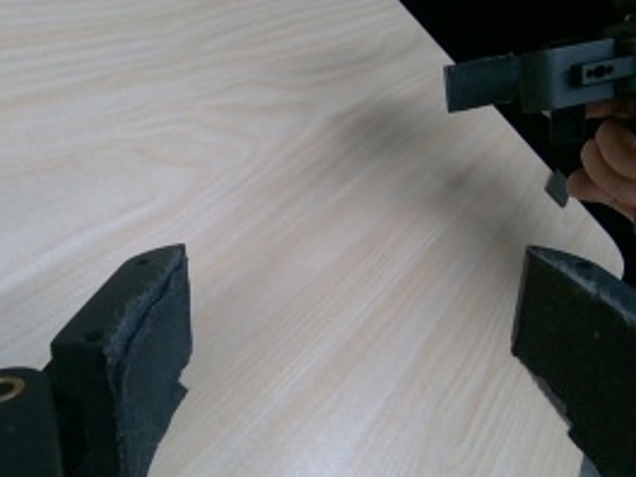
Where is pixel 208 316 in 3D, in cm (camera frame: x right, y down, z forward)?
(-4.0, 2.9, 19.1)

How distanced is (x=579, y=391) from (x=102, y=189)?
0.171m

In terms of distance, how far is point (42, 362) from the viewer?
0.498 ft

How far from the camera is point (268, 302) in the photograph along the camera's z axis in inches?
8.30

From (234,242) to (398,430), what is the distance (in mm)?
103

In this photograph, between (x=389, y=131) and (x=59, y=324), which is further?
(x=389, y=131)

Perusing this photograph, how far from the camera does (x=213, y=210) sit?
0.718 ft

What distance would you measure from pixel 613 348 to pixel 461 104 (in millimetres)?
215

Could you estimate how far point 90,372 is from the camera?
0.068 metres

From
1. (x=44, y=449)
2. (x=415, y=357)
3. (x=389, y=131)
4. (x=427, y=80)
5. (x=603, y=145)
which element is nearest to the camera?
(x=44, y=449)

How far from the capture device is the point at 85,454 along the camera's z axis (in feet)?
0.229

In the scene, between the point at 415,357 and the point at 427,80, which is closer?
the point at 415,357

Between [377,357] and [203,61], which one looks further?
[203,61]

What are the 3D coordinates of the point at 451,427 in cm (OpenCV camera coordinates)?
(5.9, 8.4, 23.1)

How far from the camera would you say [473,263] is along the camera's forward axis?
30.9cm

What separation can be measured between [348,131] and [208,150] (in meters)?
0.101

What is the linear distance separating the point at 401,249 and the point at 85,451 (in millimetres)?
223

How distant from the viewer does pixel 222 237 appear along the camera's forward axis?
21.5 cm

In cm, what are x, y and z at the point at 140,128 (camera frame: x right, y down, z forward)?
(-7.5, -4.6, 22.0)

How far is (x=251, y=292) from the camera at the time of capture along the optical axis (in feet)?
0.686

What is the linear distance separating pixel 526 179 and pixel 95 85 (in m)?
0.325

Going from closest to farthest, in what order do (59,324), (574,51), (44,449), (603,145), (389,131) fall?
(44,449), (59,324), (574,51), (603,145), (389,131)

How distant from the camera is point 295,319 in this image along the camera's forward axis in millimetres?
214
